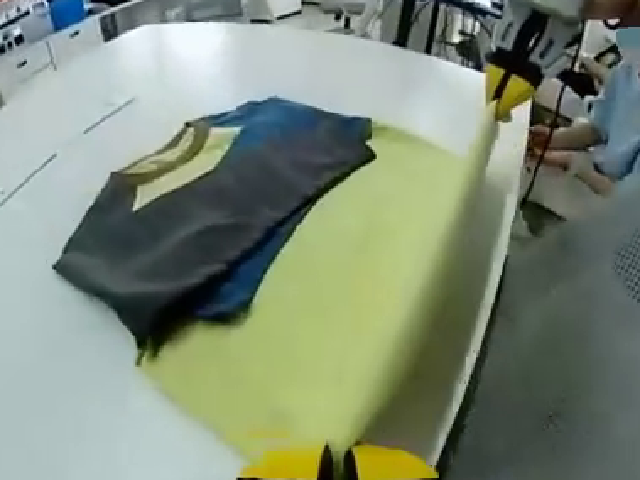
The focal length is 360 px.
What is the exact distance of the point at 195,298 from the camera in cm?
24.8

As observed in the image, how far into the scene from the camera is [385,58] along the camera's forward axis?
0.624m

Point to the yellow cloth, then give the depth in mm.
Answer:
(343, 303), 250 mm

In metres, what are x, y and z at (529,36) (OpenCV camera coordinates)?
(0.205, -0.218, 0.274)

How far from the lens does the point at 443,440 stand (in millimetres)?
185

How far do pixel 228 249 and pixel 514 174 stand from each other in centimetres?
33.0

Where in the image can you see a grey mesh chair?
(623, 404)

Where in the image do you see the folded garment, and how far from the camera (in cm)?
(227, 201), 31.8 cm

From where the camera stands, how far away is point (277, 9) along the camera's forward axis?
386.7 centimetres

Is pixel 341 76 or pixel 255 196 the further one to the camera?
pixel 341 76

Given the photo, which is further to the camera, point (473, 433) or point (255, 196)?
point (255, 196)

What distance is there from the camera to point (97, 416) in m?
0.186

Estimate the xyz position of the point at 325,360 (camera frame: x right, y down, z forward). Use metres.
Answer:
(0.003, 0.077, 0.221)

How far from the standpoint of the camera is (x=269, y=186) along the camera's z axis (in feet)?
1.090

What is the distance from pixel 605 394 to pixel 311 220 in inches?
10.24

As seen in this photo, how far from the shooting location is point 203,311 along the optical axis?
23.9 centimetres

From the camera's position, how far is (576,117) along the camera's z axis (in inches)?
47.48

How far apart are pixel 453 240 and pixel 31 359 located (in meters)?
0.320

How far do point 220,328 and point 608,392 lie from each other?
258 mm

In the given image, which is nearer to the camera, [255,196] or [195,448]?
[195,448]
